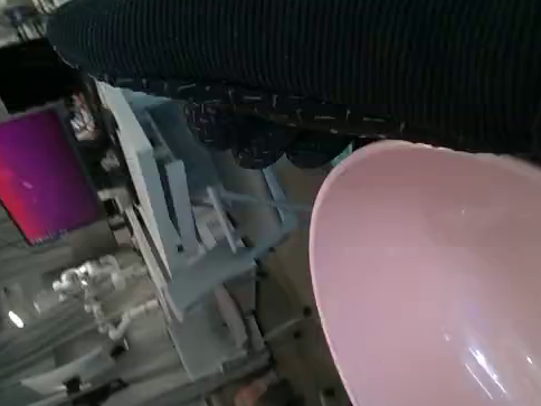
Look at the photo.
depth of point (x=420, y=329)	20.0cm
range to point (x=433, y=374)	20.0cm
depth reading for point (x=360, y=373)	20.9cm
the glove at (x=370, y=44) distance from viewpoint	5.7cm
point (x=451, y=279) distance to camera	18.7cm
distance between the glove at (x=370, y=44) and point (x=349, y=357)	18.0cm
